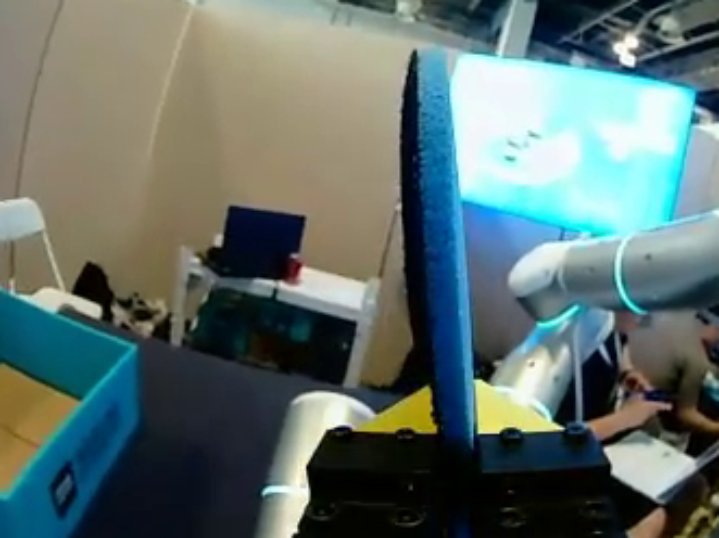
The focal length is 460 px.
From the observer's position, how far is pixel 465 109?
1.808 m

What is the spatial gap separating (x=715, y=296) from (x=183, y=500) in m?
0.666

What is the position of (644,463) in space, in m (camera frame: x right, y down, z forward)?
(0.775, 0.600, 1.061)

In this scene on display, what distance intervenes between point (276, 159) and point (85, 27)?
1.275m

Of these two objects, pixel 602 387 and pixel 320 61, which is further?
pixel 320 61

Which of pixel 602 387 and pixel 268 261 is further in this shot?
pixel 268 261

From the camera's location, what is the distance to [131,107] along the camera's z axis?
2.175 m

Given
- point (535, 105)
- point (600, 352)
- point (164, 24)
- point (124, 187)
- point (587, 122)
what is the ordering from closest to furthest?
1. point (600, 352)
2. point (587, 122)
3. point (535, 105)
4. point (164, 24)
5. point (124, 187)

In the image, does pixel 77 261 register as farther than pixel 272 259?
Yes

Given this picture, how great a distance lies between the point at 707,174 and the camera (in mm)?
1894

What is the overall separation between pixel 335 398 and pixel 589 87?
156.0 cm

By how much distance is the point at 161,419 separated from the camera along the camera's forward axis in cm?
68.9

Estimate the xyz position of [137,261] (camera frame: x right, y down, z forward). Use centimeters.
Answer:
(-132.3, -0.5, 250.6)

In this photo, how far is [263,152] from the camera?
2.262m

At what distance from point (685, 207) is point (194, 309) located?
2.416m

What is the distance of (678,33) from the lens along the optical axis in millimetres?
5902

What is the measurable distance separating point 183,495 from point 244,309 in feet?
4.294

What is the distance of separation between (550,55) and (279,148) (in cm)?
780.2

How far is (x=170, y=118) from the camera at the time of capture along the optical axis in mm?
2310

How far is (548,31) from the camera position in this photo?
7471 millimetres

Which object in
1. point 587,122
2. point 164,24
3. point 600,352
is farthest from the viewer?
point 164,24

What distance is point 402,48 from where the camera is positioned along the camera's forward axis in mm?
2051

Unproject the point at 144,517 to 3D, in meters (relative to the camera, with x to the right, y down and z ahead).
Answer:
(-0.288, 0.317, 0.478)
